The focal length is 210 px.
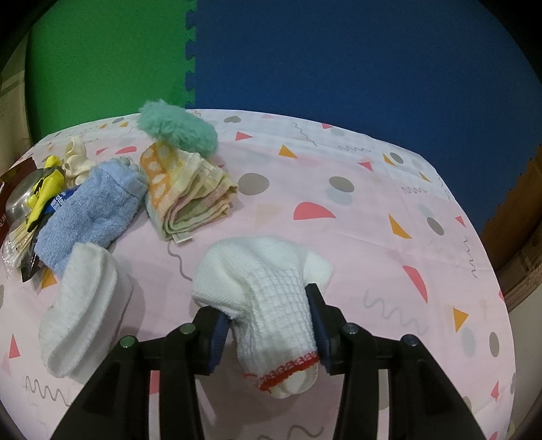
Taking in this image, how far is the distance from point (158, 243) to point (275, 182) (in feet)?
0.42

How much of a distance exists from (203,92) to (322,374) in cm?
48.4

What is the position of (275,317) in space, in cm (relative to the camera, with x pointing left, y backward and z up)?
(-0.3, -8.5, -3.6)

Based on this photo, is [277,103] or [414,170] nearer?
[414,170]

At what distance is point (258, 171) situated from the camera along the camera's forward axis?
22.2 centimetres

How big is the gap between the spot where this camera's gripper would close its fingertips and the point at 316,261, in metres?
0.04

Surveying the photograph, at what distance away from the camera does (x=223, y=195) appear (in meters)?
0.16

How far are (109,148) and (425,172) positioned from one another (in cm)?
58.8

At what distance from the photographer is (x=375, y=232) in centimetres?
18.1

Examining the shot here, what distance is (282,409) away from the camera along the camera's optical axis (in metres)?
0.08

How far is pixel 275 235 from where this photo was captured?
0.16 m

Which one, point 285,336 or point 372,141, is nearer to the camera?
point 285,336

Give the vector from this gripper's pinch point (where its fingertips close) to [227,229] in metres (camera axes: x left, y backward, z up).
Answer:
(0.033, -0.033, 0.040)

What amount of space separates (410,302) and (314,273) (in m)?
0.09

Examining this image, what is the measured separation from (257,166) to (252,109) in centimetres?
22.5

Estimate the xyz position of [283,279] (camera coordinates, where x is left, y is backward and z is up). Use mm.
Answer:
(-7, -100, -22)

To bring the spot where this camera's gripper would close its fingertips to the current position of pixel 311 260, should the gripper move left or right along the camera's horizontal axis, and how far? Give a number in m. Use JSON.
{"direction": "right", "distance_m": 0.027}

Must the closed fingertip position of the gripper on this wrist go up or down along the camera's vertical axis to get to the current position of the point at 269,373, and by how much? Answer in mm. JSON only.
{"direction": "down", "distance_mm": 21}

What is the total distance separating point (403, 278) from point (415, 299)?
0.02m

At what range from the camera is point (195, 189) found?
13.9 cm

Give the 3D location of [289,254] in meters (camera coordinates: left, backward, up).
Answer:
(-0.012, -0.119, -0.012)

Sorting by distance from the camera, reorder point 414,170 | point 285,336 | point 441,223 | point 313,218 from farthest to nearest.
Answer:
point 414,170, point 441,223, point 313,218, point 285,336

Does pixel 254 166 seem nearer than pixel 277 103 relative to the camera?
Yes

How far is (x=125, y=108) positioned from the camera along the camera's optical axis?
0.35 meters

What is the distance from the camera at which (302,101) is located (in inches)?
13.54

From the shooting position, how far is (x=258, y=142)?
0.893ft

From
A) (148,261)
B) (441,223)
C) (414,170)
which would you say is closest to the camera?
(148,261)
